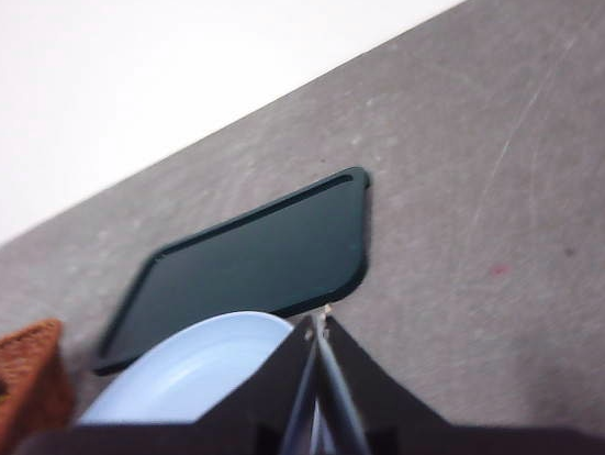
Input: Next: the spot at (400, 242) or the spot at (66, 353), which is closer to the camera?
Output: The spot at (400, 242) is nearer the lens.
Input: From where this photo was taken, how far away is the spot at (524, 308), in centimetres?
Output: It's about 25.2 centimetres away.
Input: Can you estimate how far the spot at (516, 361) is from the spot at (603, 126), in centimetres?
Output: It comes to 18.7 centimetres.
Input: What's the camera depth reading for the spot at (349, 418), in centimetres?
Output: Roughly 8.4 centimetres from the viewpoint.
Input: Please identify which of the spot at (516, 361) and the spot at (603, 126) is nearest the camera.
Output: Looks like the spot at (516, 361).
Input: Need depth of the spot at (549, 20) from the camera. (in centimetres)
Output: It's about 49.1 centimetres away.
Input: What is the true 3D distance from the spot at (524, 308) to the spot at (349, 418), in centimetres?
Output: 19.9 centimetres
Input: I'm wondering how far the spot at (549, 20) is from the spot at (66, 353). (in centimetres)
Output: They're about 58.0 centimetres apart.
